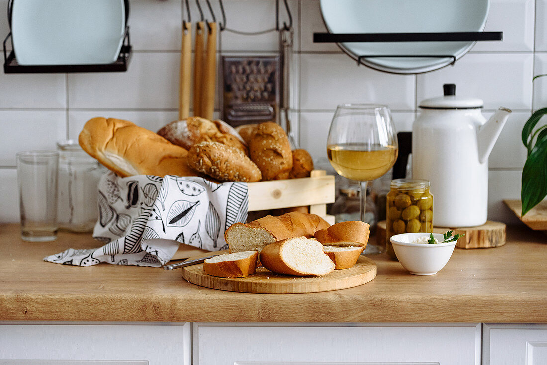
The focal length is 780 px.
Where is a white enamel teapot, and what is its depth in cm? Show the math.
Position in the image: (455, 156)
Endpoints: (452, 83), (459, 226)
Size in the image = sqrt((459 - 452)^2 + (226 - 83)^2) = 143 px
Actual size ≈ 22.4 cm
Distance from the camera = focal length * actual size / size in the image = 780 * 22.4 / 143 = 122.2 cm
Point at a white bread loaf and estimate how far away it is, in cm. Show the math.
Position in the image: (133, 149)
Endpoints: (80, 132), (200, 174)
Size in the image = sqrt((200 - 80)^2 + (174 - 132)^2) = 127 px
Actual size ≈ 19.7 cm
Distance from the camera = focal length * actual size / size in the image = 780 * 19.7 / 127 = 121.0 cm
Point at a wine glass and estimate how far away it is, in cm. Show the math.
Position in the image: (362, 147)
Endpoints: (359, 104), (368, 252)
Size in the image = sqrt((368 - 359)^2 + (252 - 104)^2) = 148 px
Actual size ≈ 22.5 cm
Distance from the camera = focal length * actual size / size in the image = 780 * 22.5 / 148 = 118.6 cm
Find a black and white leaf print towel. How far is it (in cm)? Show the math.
Position in the image: (158, 218)
Endpoints: (44, 257), (247, 197)
Size in the image = sqrt((247 - 44)^2 + (257 - 197)^2) = 212 px
Actual size ≈ 31.6 cm
Distance from the camera = focal length * actual size / size in the image = 780 * 31.6 / 212 = 116.3 cm
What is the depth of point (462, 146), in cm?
121.6
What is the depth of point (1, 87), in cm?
141.5
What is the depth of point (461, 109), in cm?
121.2
